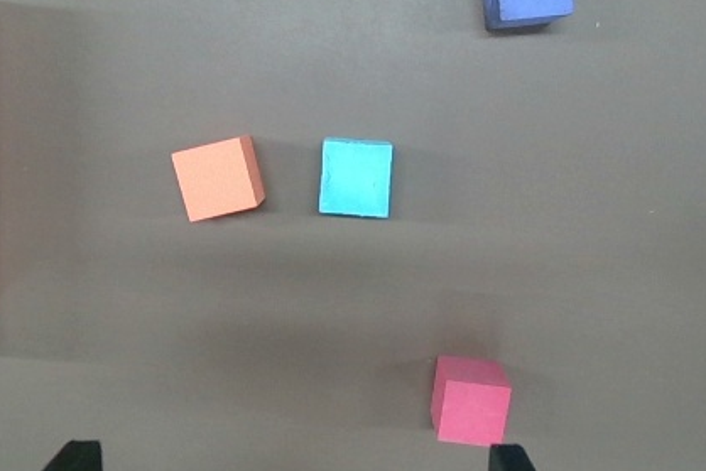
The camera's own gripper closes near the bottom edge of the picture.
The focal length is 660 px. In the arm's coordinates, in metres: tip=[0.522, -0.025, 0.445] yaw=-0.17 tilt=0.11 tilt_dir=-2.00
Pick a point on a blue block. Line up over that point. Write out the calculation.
Blue block: at (355, 183)
Where the gripper would land: (340, 195)
Gap right in the image ≈ 0.012 m
Gap up in the image ≈ 0.010 m
Image right, in the arm's axes = (cos(yaw), sin(yaw)) = (cos(-0.17), sin(-0.17)) = (0.986, -0.169)
Image up, in the arm's axes = (-sin(yaw), cos(yaw)) = (0.169, 0.986)
Move = gap right · image right + gap up · image up = 0.012 · (0.986, -0.169) + 0.010 · (0.169, 0.986) = (0.014, 0.008) m
Target = tip + move = (0.522, -0.025) + (0.014, 0.008) = (0.536, -0.017) m
Length of the move = √(0.014² + 0.008²) = 0.016 m
Lined up before the move (within 0.02 m)? 0.016 < 0.02, so yes
